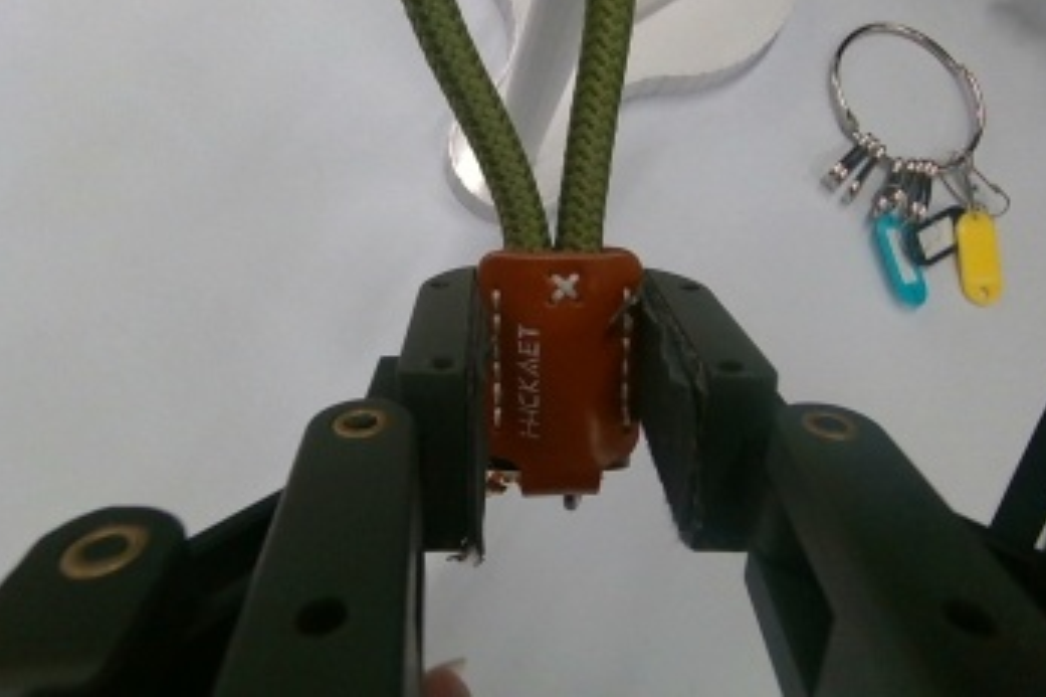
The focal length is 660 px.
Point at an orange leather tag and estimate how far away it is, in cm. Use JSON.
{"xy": [556, 294], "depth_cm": 10.0}
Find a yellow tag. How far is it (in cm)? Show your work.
Location: (972, 230)
Edges: (972, 211), (984, 304)
Span in the image = √((984 − 972)² + (304 − 211)²) = 94 px
Actual span ≈ 4.7 cm
Distance = focal length × actual span ÷ span in the image = 660 × 4.7 ÷ 94 = 33.0 cm
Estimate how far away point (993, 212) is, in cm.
34.2
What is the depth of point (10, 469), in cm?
23.9
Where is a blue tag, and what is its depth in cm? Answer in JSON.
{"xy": [905, 282], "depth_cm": 31.7}
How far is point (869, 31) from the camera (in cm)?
34.9
